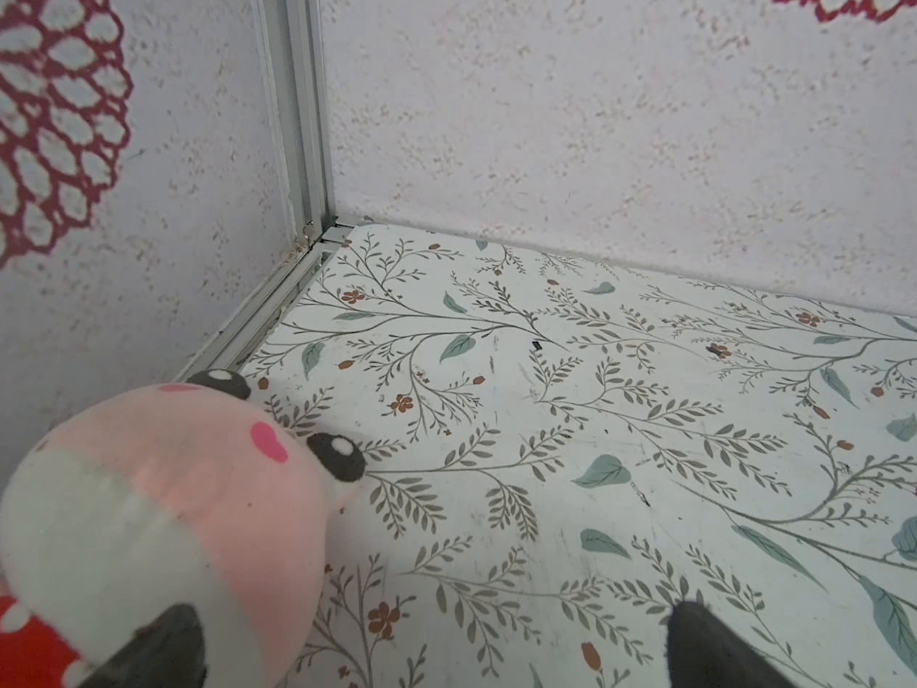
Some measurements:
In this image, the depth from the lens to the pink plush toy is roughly 144 millimeters.
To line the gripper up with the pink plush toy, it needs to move 78 millimeters to the left.
